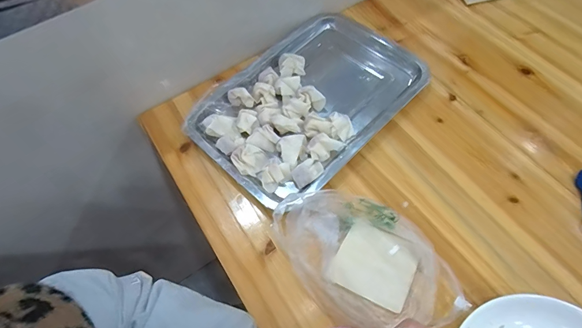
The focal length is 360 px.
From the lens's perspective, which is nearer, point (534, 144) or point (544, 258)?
point (544, 258)

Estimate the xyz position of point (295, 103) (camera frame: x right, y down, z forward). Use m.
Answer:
(0.007, -0.080, 0.479)

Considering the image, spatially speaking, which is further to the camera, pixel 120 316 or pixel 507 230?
pixel 507 230

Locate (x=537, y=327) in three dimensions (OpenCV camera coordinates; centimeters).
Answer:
(23.6, 15.7, 34.6)

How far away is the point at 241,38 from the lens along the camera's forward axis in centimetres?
51.1

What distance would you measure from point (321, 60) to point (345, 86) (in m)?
0.06

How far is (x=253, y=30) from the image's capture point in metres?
0.51

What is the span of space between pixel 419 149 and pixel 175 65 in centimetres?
34.3

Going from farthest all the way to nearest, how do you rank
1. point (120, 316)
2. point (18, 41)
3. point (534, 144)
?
1. point (534, 144)
2. point (18, 41)
3. point (120, 316)

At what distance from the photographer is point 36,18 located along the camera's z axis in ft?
1.14

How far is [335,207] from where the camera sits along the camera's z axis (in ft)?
1.34

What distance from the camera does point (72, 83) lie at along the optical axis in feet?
1.40

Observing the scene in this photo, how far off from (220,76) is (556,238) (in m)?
0.47

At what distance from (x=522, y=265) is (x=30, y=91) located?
57.1cm

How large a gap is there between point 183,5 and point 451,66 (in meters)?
0.37

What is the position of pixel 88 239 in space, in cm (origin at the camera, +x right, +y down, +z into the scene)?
(-35.9, 13.5, 64.2)

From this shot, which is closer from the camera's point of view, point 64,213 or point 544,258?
point 544,258

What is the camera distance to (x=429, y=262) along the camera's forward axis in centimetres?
36.6

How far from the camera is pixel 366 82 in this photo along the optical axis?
0.51m

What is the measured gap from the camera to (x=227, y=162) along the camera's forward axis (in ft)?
1.47

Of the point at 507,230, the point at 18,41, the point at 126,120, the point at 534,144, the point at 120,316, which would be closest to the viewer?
the point at 120,316

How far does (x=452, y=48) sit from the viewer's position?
542 millimetres

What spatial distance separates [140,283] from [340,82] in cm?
35.6
